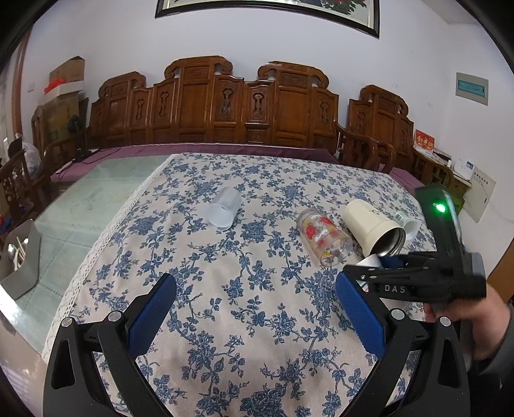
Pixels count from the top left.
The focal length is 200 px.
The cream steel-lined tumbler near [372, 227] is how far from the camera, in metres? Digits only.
0.31
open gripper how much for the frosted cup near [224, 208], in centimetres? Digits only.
5
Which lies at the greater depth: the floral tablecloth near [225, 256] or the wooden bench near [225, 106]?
wooden bench
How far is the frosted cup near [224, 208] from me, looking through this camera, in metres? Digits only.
0.36
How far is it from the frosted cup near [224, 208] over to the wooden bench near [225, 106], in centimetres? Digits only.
117
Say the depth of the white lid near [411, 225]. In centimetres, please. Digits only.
37
